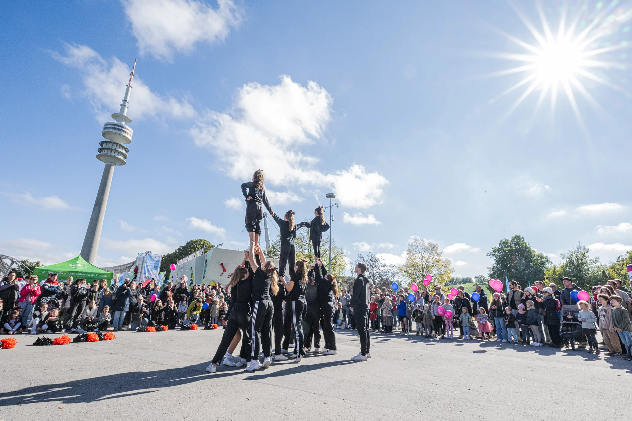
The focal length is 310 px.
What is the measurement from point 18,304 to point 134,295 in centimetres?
377

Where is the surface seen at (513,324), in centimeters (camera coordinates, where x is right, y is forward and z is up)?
(726, 1148, -418)

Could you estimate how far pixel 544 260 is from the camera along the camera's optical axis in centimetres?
6312

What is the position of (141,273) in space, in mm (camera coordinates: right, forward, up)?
(-16494, 29484, -5960)

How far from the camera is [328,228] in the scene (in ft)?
27.0

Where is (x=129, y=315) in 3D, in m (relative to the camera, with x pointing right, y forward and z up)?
(-8.56, 14.34, -4.84)

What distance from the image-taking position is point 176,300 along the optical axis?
50.5ft

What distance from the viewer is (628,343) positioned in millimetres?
8328

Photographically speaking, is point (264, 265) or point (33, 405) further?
point (264, 265)

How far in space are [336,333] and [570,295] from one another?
871cm

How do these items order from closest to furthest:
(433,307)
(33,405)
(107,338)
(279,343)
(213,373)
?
(33,405), (213,373), (279,343), (107,338), (433,307)

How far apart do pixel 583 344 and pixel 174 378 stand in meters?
12.4

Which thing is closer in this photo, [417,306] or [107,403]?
[107,403]

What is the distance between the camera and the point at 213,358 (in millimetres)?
5773

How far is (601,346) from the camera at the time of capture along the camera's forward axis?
10.7 m

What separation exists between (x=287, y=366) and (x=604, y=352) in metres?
9.71

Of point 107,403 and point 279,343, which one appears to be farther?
point 279,343

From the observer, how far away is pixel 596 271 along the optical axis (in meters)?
46.2

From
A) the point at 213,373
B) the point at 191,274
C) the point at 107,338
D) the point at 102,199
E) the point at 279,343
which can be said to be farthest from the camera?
the point at 102,199

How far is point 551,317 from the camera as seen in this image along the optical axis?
34.3 feet

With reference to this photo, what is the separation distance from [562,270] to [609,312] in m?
48.2

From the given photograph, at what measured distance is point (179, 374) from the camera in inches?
216

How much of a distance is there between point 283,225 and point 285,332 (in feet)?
8.68
